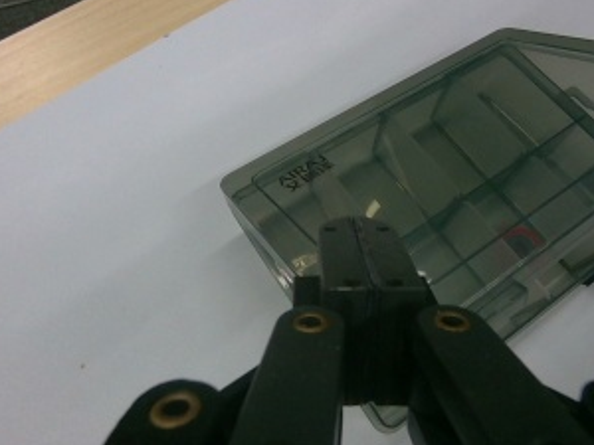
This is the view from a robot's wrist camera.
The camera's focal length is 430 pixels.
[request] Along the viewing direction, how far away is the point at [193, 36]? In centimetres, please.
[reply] 31.2 cm
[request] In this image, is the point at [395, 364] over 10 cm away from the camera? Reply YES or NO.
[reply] NO
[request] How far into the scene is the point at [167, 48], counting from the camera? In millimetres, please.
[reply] 308 mm
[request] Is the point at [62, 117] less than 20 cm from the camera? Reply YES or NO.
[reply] NO
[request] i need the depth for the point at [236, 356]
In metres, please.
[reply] 0.224 m
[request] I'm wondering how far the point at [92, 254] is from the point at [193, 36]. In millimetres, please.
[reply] 170 mm
